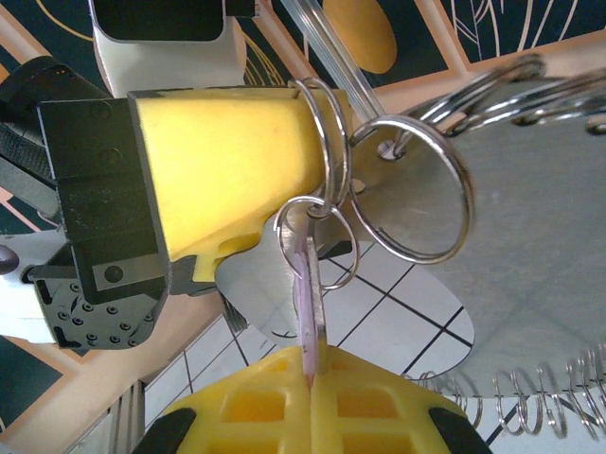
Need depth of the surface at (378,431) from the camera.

Approx. 58mm

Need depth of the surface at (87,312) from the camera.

Approx. 214mm

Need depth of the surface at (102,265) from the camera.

Approx. 128mm

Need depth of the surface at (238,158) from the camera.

Approx. 66mm

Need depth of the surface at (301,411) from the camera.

Approx. 63mm

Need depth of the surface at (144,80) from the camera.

Approx. 134mm

